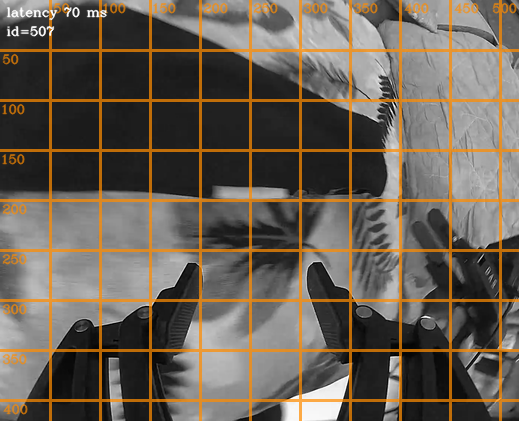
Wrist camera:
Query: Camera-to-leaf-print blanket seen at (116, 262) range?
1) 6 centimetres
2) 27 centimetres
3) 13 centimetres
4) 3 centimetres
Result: 3
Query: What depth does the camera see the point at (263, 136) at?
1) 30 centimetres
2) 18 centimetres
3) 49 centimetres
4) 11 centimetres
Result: 2
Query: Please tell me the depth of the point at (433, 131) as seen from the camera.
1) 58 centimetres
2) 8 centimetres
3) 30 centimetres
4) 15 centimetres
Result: 3
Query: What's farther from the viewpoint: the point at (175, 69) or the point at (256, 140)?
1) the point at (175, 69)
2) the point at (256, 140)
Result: 2
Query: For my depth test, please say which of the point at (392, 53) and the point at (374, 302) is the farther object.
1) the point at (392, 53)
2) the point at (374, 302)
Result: 1
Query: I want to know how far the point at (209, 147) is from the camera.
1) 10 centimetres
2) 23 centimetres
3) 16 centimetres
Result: 3
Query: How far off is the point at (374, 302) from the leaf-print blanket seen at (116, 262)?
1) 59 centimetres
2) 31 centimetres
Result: 2
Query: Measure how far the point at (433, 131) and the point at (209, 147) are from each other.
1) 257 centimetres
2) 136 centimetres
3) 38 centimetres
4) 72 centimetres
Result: 3
